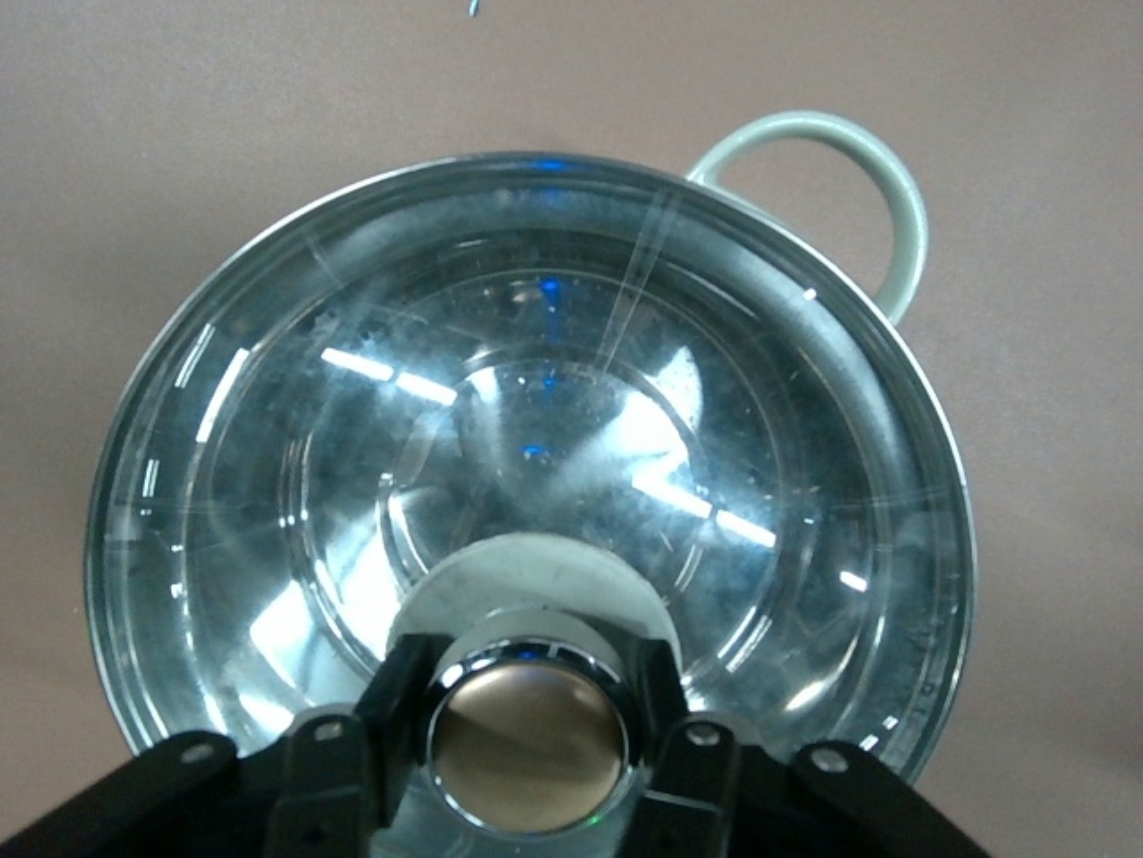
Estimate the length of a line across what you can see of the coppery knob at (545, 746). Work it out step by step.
Physical size: about 3.7 cm
Edges: (429, 746), (624, 746)
Size in the image = 624 - 429 = 195 px
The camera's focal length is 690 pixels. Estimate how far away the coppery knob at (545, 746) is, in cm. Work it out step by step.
Distance = focal length * physical size / size in the image = 690 * 3.7 / 195 = 13.1 cm
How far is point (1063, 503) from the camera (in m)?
0.326
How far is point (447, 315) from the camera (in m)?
0.208
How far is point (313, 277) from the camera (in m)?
0.180
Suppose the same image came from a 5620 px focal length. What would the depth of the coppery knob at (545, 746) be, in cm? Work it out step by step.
Distance = focal length * physical size / size in the image = 5620 * 3.7 / 195 = 106.6 cm
